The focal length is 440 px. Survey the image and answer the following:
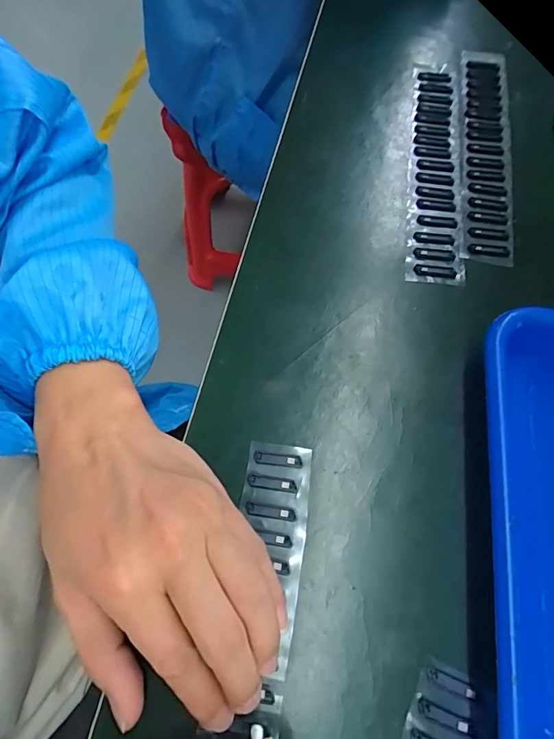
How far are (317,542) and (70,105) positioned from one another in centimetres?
32.4

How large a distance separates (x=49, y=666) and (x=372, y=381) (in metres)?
0.290

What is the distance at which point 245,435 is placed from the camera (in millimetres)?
252

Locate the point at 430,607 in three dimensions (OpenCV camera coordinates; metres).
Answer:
(0.077, 0.119, 0.219)

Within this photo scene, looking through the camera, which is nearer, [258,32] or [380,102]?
[380,102]

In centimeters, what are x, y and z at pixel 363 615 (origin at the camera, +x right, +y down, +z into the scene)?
(4.3, 12.2, 21.6)

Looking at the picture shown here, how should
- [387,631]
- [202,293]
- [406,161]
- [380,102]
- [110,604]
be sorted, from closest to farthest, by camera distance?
1. [110,604]
2. [387,631]
3. [406,161]
4. [380,102]
5. [202,293]

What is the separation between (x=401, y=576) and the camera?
225 mm

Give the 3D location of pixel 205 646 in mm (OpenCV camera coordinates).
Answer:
(-28, 109, 173)

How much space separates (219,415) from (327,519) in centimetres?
8.4

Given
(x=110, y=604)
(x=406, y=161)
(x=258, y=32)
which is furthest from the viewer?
(x=258, y=32)

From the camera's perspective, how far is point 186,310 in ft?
4.172

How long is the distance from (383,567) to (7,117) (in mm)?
314

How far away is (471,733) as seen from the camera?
0.199 metres

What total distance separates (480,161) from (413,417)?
0.216 m

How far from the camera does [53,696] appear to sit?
0.311m

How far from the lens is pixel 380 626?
21.5 centimetres

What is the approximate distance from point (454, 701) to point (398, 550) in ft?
0.223

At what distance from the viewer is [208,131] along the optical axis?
0.725 metres

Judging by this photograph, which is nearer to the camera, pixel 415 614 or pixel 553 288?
pixel 415 614

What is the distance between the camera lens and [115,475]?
0.650ft

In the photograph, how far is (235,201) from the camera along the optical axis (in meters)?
1.353

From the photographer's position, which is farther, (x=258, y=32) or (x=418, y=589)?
(x=258, y=32)
